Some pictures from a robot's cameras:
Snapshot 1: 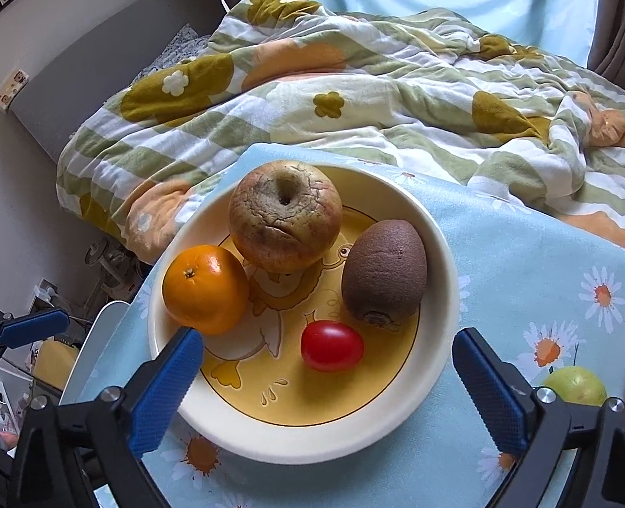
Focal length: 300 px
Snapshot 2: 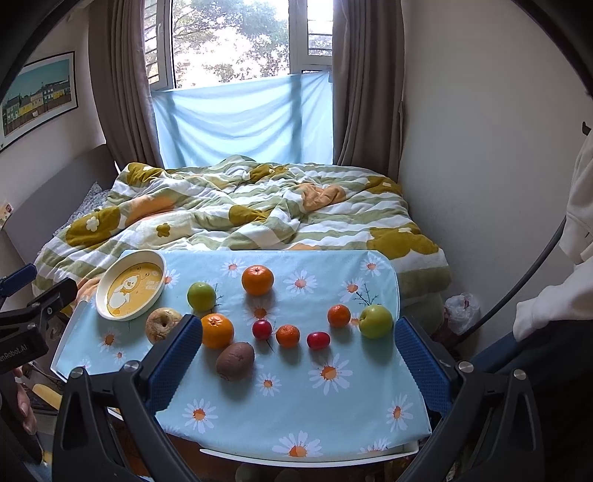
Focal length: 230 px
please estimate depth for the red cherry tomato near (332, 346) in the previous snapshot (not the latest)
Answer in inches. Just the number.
6.0
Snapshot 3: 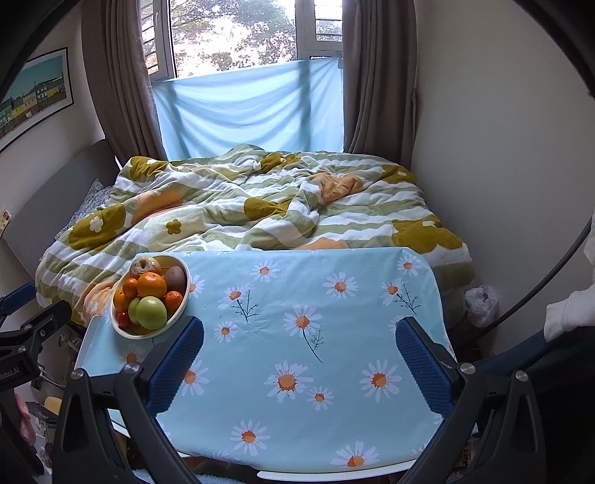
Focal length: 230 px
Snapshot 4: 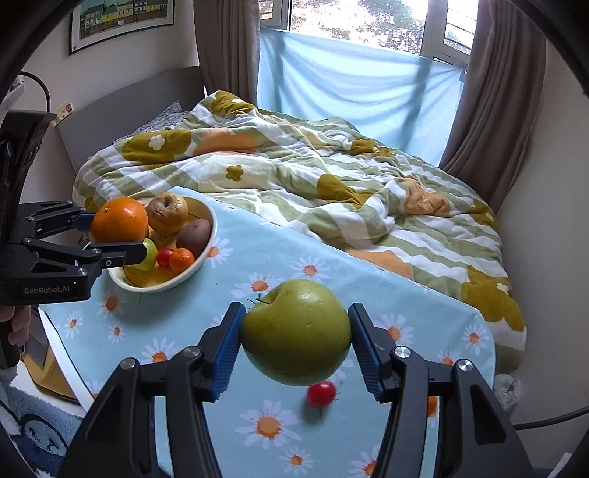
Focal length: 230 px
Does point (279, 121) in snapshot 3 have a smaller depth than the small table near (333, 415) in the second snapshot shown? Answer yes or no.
no
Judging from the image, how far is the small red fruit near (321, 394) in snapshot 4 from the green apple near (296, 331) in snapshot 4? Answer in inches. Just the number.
6.2
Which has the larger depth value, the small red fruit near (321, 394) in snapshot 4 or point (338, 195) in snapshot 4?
point (338, 195) in snapshot 4
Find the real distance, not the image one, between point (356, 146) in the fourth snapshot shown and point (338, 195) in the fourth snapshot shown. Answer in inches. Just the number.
18.0
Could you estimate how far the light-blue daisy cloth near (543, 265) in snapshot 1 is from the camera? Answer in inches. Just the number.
6.7
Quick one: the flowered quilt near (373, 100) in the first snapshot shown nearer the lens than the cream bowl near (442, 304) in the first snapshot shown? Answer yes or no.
no
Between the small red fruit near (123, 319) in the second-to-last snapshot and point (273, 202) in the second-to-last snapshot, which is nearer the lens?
small red fruit near (123, 319) in the second-to-last snapshot
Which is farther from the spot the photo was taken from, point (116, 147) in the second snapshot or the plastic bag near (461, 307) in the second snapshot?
point (116, 147) in the second snapshot
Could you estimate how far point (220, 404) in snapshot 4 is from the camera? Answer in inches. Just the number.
7.9
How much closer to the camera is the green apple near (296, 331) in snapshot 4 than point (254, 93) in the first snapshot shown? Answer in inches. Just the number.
20.3
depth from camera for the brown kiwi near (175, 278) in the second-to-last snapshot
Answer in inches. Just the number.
14.9
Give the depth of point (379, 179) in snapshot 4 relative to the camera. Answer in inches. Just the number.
32.0
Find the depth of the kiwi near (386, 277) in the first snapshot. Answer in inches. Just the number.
6.0
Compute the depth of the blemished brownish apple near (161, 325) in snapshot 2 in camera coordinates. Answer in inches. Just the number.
11.6
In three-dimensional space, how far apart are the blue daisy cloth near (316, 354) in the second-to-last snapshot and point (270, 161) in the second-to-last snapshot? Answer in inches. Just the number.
42.7
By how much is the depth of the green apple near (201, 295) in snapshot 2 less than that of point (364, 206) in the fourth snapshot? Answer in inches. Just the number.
9.4
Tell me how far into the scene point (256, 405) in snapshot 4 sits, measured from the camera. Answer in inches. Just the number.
8.0
